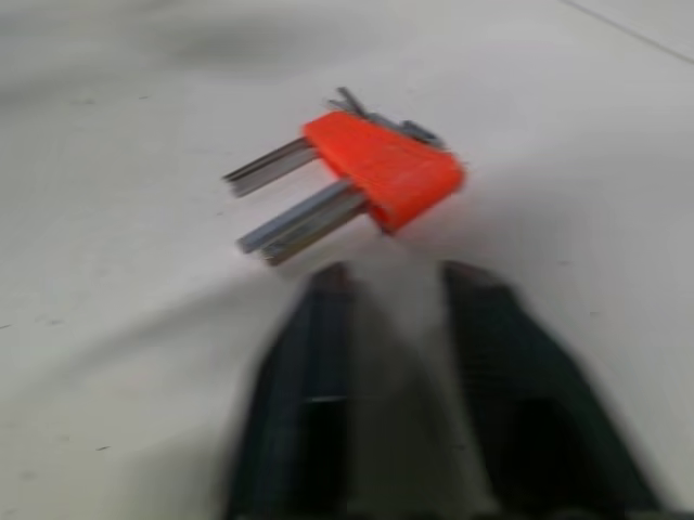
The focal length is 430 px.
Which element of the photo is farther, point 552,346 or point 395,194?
point 395,194

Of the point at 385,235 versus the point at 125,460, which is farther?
the point at 385,235

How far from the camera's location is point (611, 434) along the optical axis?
2.42 inches

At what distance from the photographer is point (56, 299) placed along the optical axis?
10.5 centimetres

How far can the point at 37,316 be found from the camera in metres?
0.102

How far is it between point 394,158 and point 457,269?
0.117 feet

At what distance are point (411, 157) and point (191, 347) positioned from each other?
0.075m

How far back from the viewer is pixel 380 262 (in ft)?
0.381

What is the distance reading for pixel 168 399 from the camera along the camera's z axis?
0.303 ft

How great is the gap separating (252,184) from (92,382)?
2.67 inches

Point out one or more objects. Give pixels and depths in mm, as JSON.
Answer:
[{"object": "hex key holder", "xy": [383, 169], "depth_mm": 113}]

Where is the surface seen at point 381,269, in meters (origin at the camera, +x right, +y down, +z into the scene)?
(0.010, 0.002, 0.115)

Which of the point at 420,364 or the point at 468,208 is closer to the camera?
the point at 420,364

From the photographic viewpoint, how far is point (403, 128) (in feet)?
0.456

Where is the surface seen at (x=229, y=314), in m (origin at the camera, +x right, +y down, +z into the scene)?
(-0.029, 0.014, 0.108)

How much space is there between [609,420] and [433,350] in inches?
1.39

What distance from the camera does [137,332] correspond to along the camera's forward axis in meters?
0.102

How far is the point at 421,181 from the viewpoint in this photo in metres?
0.116
